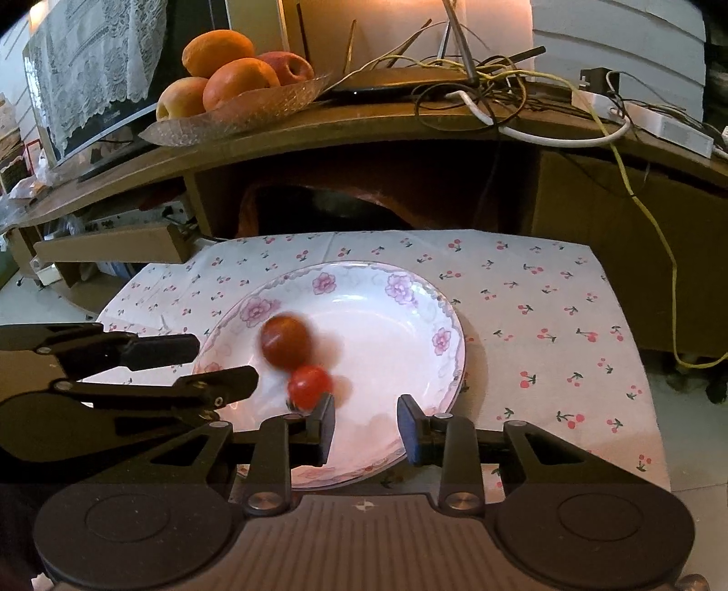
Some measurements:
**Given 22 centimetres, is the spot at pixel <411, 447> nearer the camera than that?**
Yes

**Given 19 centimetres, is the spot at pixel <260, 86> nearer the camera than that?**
No

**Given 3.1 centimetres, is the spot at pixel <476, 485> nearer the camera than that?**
No

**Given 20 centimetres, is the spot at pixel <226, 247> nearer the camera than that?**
No

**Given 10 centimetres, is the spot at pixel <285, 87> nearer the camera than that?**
No

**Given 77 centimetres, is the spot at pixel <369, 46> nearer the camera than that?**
Yes

